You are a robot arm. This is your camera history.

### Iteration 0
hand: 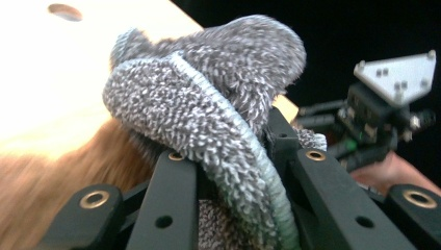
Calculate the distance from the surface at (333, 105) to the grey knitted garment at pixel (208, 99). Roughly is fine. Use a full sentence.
The distance separating the surface at (333, 105) and the grey knitted garment at pixel (208, 99) is roughly 9 in.

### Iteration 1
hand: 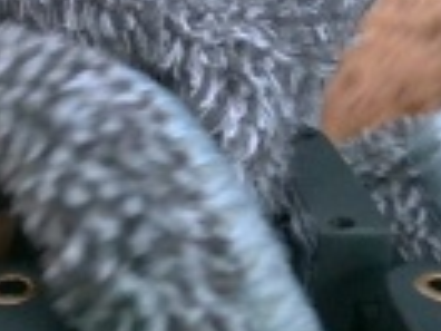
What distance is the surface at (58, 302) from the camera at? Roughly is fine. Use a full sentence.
The camera is separated from the surface at (58, 302) by 3 in.
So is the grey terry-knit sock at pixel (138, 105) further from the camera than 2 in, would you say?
yes
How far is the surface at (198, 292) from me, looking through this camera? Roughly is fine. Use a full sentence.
The surface at (198, 292) lies at roughly 3 in from the camera.

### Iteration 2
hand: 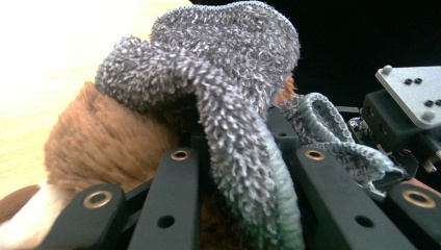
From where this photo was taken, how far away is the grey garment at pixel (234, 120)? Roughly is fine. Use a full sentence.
The distance from the camera to the grey garment at pixel (234, 120) comes out to 3 in.
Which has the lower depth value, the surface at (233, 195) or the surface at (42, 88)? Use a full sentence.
Of the surface at (233, 195) and the surface at (42, 88), the one in front from the camera's view is the surface at (233, 195).
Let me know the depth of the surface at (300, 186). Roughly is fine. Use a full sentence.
The distance from the camera to the surface at (300, 186) is 3 in.
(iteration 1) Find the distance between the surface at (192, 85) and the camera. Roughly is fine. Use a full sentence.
Measured from the camera, the surface at (192, 85) is 3 in away.

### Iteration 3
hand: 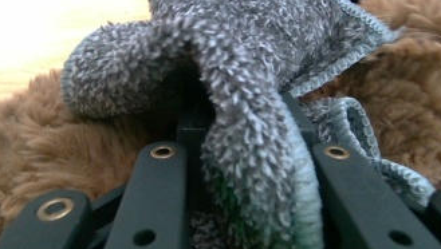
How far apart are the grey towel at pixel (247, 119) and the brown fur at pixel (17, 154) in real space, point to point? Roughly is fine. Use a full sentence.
In the real scene, the grey towel at pixel (247, 119) and the brown fur at pixel (17, 154) are separated by 3 in, point to point.

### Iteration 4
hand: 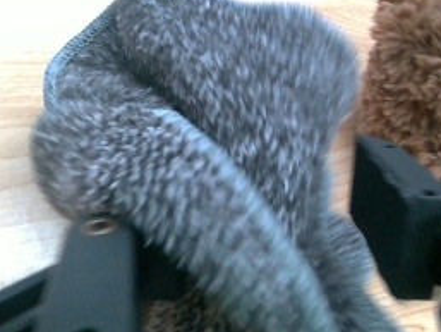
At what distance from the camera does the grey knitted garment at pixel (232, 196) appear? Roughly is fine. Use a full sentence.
Along the camera's viewing axis, the grey knitted garment at pixel (232, 196) is 3 in out.
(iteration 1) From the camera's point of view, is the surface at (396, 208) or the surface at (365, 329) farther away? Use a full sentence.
For the surface at (365, 329) versus the surface at (396, 208), the deeper object is the surface at (396, 208).
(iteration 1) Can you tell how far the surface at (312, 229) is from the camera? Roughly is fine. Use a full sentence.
From the lens, the surface at (312, 229) is about 3 in away.
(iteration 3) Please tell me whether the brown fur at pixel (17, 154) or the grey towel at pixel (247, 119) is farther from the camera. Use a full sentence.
Comparing the grey towel at pixel (247, 119) and the brown fur at pixel (17, 154), the more distant object is the brown fur.
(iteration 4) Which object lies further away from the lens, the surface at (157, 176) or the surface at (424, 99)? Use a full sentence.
Given the surface at (157, 176) and the surface at (424, 99), the farther one from the lens is the surface at (424, 99).
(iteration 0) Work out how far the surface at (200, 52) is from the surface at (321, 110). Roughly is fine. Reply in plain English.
Straight-line distance, the surface at (200, 52) to the surface at (321, 110): 8 in.
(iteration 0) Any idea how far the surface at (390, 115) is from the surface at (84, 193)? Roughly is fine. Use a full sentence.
The actual distance between the surface at (390, 115) and the surface at (84, 193) is close to 9 in.
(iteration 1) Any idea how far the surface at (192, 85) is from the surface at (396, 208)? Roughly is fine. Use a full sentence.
Measured point to point, the surface at (192, 85) and the surface at (396, 208) are 2 in apart.
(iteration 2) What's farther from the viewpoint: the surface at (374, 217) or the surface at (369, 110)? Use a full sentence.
For the surface at (374, 217) versus the surface at (369, 110), the deeper object is the surface at (369, 110).
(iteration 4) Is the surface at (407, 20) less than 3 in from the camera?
no
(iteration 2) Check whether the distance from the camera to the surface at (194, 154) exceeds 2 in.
yes
